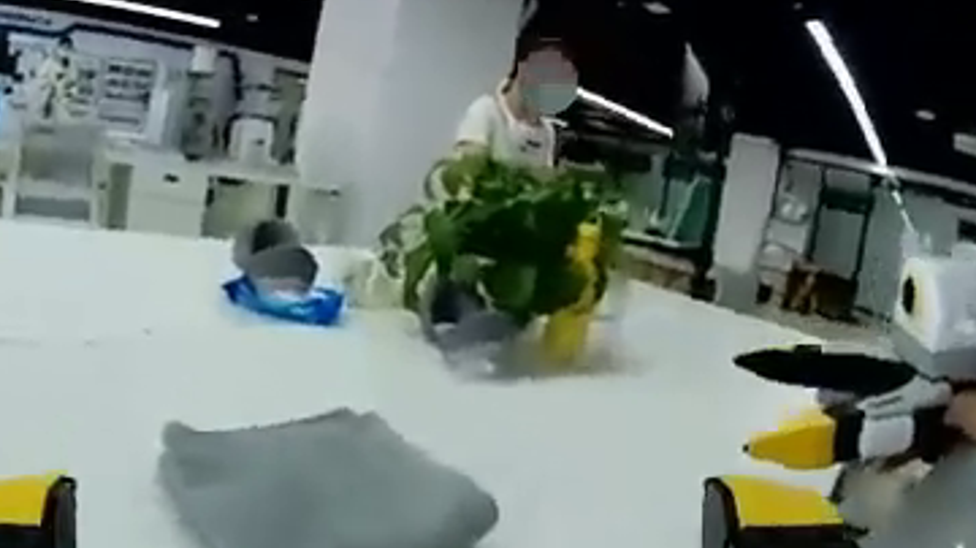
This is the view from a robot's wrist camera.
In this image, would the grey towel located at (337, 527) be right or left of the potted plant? left
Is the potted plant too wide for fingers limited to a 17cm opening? Yes
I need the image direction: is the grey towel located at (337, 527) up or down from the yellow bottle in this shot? down
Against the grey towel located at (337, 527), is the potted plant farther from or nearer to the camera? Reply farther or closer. farther
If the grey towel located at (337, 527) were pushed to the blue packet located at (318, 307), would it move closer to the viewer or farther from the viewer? farther
